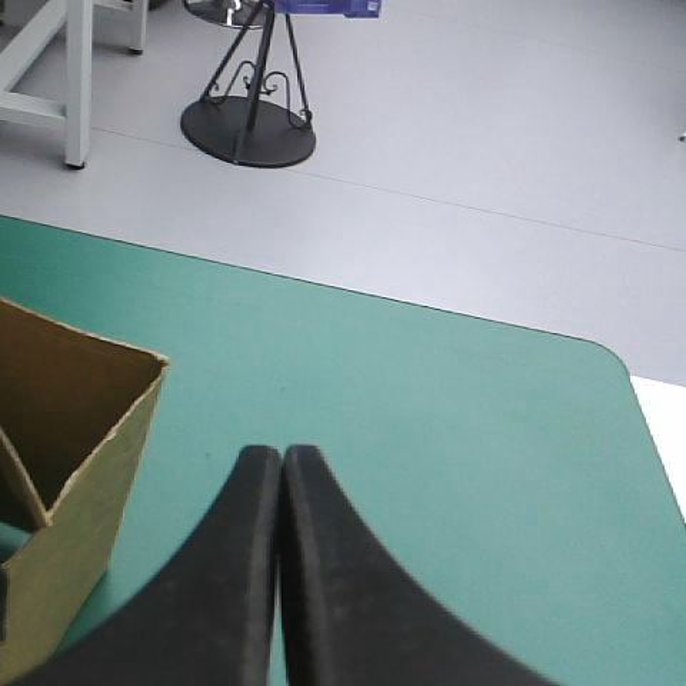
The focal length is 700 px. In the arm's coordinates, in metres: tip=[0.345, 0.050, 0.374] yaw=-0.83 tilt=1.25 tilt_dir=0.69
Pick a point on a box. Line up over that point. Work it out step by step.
Box: pixel (63, 399)
Going straight down, the gripper lands: below the image
Gap right in the image ≈ -0.083 m
Gap up in the image ≈ 0.175 m
Image right, in the arm's axes = (cos(yaw), sin(yaw)) = (cos(-0.83), sin(-0.83)) = (0.675, -0.738)
Image up, in the arm's axes = (-sin(yaw), cos(yaw)) = (0.738, 0.675)
Move = gap right × image right + gap up × image up = -0.083 × (0.675, -0.738) + 0.175 × (0.738, 0.675) = (0.073, 0.179) m
Target = tip + move = (0.345, 0.050) + (0.073, 0.179) = (0.418, 0.229) m
Distance to move = √(0.073² + 0.179²) = 0.193 m
Lined up before the move (within 0.02 m)? 0.193 ≥ 0.02, so no
